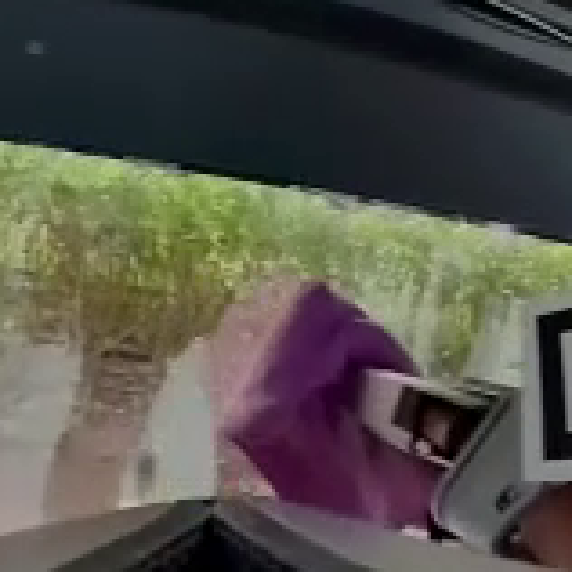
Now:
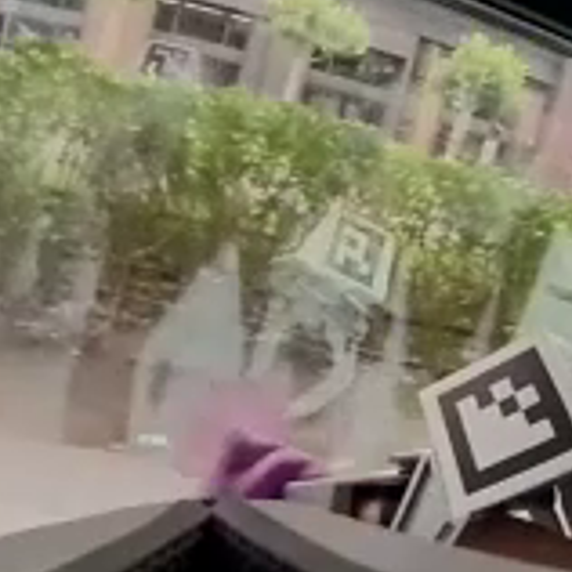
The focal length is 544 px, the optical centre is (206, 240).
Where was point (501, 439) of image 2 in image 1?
moved
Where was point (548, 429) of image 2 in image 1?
moved
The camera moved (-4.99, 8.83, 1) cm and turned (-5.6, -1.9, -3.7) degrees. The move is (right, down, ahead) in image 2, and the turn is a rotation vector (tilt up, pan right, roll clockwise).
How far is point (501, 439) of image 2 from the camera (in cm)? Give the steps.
In image 1: it moved, so can't triangulate
Depth ≈ 19.7 cm
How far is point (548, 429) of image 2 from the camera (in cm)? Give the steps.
In image 1: it moved, so can't triangulate
Depth ≈ 18.6 cm
